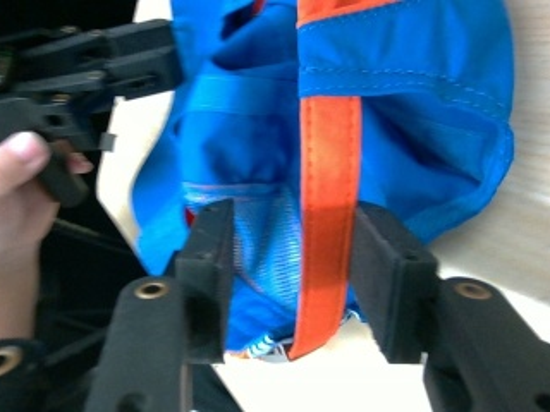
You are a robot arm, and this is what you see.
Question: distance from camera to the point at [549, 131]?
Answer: 129 mm

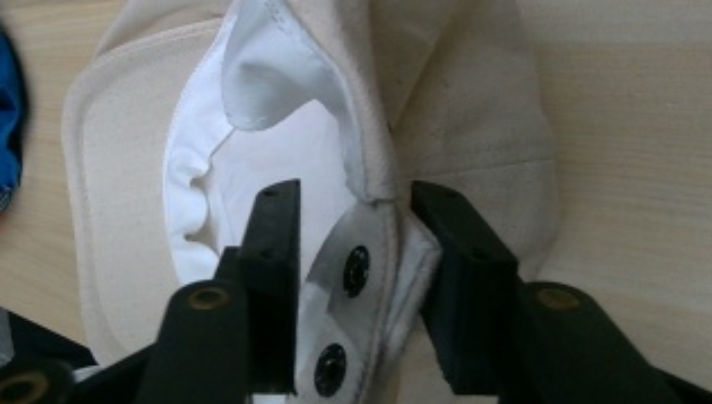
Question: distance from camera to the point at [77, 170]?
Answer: 249 mm

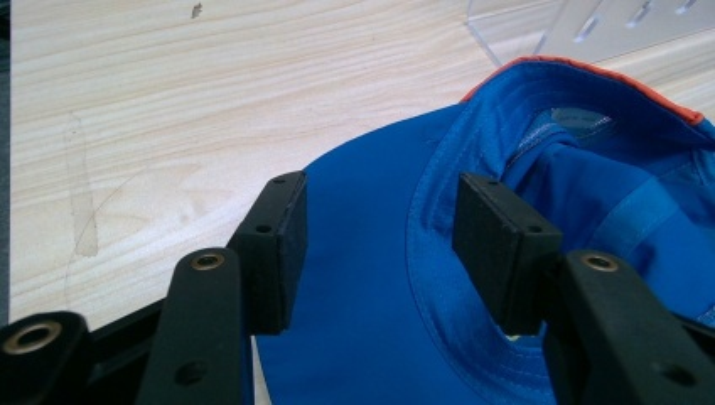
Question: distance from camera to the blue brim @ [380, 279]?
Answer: 163 mm

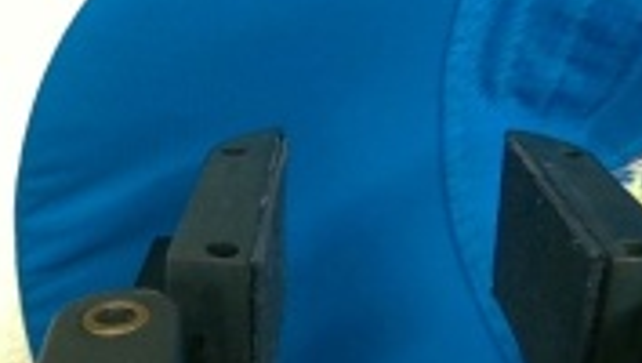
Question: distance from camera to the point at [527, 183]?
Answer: 100 mm

